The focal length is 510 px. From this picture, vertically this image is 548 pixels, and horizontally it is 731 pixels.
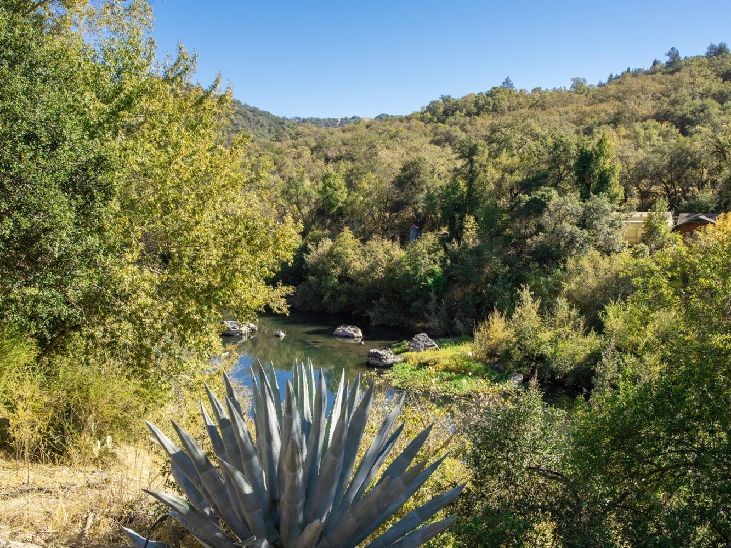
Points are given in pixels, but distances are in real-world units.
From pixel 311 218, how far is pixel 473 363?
78.4ft

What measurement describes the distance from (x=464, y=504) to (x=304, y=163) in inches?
1836

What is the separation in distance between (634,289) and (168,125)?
55.4 feet

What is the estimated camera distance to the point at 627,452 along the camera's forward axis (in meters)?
4.27

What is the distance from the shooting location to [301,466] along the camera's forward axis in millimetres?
2813

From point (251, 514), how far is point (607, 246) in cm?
2279

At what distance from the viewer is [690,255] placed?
5.53m

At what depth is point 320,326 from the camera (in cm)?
2862

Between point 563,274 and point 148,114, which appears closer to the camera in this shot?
point 148,114

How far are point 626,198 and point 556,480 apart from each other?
3206 centimetres

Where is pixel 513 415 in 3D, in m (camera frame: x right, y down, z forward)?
(1.31, 1.25, 4.43)

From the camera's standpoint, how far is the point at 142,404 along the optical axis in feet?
21.1

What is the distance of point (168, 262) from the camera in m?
8.72

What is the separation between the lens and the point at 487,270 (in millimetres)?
24653

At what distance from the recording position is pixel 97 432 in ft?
18.8

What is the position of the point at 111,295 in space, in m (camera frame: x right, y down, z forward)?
(-3.30, 0.27, 6.71)

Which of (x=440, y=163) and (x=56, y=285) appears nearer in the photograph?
(x=56, y=285)

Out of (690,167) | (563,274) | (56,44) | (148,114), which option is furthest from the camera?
(690,167)

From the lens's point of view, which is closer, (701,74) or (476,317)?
(476,317)

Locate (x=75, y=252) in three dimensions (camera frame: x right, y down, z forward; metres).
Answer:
(-3.29, -0.24, 5.87)

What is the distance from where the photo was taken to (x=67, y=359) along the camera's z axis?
6.50 m

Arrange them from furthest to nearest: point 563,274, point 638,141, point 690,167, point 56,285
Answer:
point 638,141, point 690,167, point 563,274, point 56,285

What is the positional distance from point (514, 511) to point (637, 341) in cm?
1281
